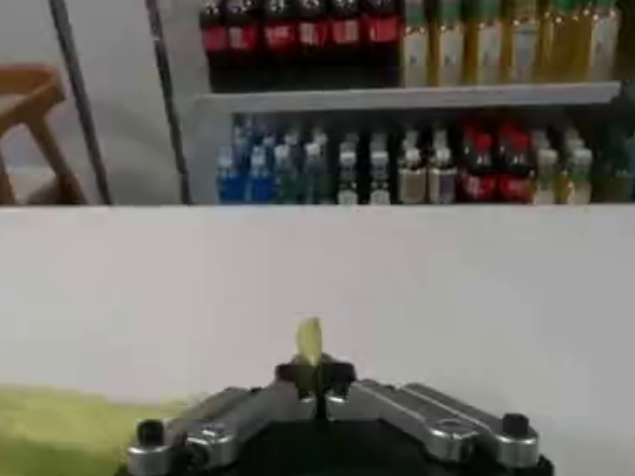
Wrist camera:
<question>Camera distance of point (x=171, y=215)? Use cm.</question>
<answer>About 54.7 centimetres from the camera.</answer>
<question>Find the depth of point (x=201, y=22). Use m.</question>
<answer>Approximately 1.209 metres.</answer>
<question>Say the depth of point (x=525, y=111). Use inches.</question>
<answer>Looks like 52.7 inches.</answer>
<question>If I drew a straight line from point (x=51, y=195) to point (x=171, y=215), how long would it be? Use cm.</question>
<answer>117.0 centimetres</answer>
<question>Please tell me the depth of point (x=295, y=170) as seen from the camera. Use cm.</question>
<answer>Depth: 131.2 centimetres.</answer>
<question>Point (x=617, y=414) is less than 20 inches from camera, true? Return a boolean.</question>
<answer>true</answer>
